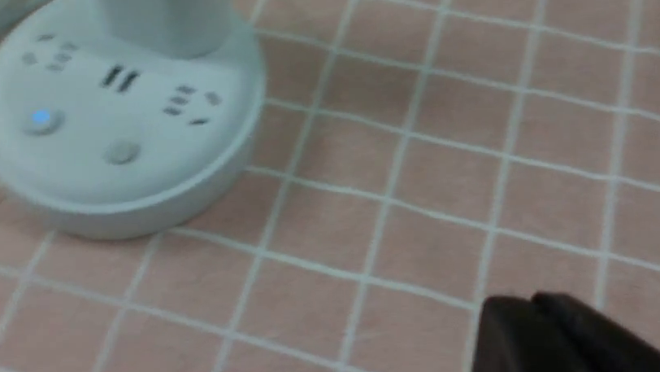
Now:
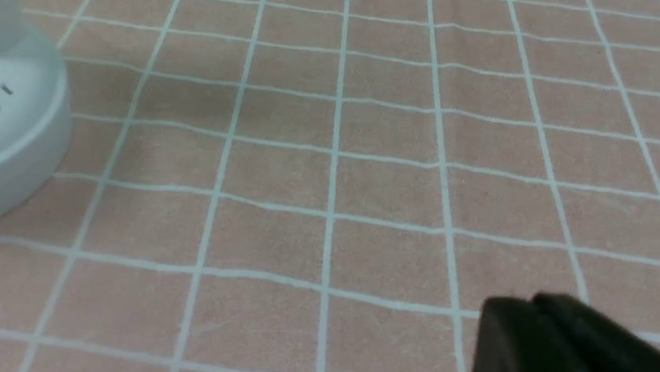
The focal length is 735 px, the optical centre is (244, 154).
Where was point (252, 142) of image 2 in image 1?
[427, 140]
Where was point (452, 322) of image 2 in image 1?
hidden
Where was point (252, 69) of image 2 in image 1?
[438, 48]
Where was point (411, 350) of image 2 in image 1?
out of view
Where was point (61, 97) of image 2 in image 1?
[254, 103]
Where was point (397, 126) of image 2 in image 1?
[575, 129]
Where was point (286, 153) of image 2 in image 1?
[458, 156]
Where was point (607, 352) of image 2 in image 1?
on the gripper
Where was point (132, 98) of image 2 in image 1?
[316, 81]
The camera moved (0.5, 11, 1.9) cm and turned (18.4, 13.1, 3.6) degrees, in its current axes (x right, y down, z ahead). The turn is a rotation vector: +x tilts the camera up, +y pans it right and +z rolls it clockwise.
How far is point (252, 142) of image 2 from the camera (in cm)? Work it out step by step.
Same point in image 1: (427, 140)
Lens distortion: small
Without the rotation = (427, 140) rotated by (-18.4, -13.1, -3.6) degrees = (265, 374)
Parallax in y = 374 − 142 = 232 px
Pixels from centre = 374 − 154 = 220 px
Depth = (focal length × move down − pixels from centre × move ahead) / parallax = (735 × 11 − 220 × 1.9) / 232 = (8085 − 418) / 232 = 7667 / 232 = 33.0 cm
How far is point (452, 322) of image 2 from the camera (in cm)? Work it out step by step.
Same point in image 1: hidden, so can't triangulate
Estimated depth ≈ 26.3 cm
